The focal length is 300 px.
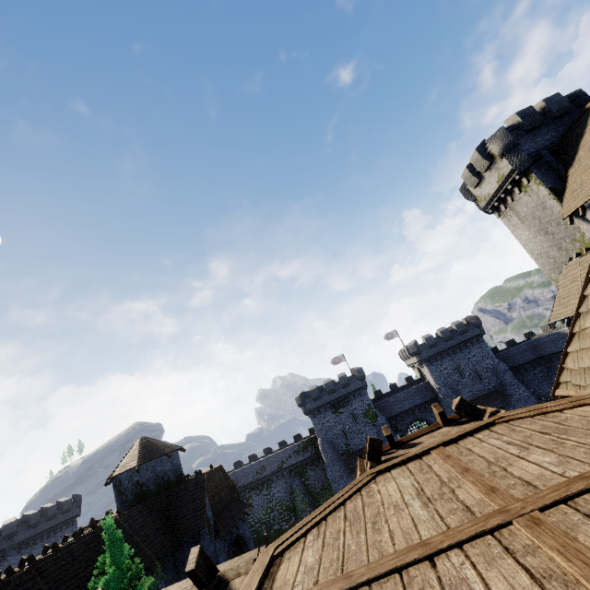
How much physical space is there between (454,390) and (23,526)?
63.6m

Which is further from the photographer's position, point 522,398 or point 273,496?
point 273,496

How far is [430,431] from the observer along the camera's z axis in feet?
21.4

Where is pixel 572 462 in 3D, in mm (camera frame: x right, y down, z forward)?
(2929, 1769, 3119)

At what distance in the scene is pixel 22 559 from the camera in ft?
54.9

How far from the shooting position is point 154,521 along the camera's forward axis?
871 inches

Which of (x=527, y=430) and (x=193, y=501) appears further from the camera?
(x=193, y=501)

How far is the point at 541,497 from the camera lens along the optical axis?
2707mm

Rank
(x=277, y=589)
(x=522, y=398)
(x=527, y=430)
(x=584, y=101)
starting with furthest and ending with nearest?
(x=522, y=398) → (x=584, y=101) → (x=527, y=430) → (x=277, y=589)

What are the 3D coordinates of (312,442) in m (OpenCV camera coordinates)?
(2.93, 24.12, 48.09)

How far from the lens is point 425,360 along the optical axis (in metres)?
45.8

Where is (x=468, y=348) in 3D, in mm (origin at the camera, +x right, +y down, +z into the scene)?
(26802, 8318, 45500)

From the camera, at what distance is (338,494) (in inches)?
199

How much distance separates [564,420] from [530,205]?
26.0 meters

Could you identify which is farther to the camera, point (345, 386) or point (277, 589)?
point (345, 386)

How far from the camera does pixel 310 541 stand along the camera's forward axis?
401 cm

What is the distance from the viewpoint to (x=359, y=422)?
4534cm

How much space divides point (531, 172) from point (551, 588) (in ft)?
92.5

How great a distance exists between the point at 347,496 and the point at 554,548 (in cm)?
332

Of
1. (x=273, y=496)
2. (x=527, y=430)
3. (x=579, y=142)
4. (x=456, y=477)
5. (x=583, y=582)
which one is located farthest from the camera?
(x=273, y=496)

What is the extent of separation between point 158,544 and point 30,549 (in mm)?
37713

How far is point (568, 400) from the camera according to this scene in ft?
15.2

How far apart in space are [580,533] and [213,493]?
27811 millimetres
